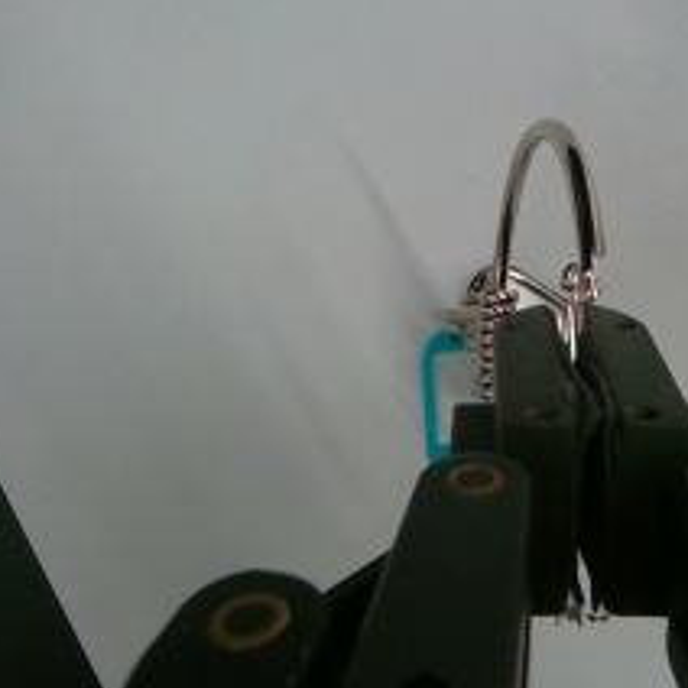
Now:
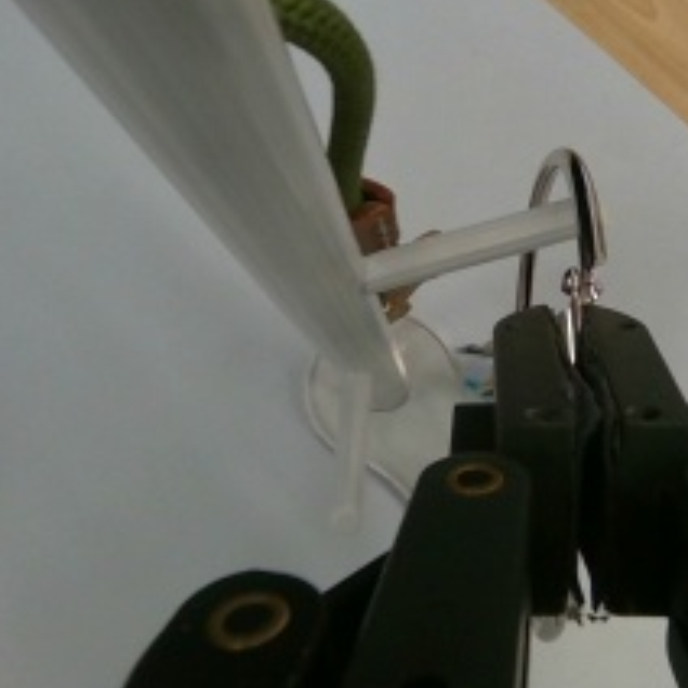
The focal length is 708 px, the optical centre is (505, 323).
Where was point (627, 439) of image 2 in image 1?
on the gripper
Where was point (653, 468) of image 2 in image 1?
on the gripper
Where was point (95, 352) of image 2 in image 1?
out of view
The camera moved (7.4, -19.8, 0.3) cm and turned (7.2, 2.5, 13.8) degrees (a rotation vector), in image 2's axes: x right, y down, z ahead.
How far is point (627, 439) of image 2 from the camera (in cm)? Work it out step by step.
Match in image 1: it moves with the camera, so can't triangulate
Depth ≈ 7.9 cm
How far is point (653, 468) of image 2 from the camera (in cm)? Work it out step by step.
Match in image 1: it moves with the camera, so can't triangulate
Depth ≈ 7.9 cm
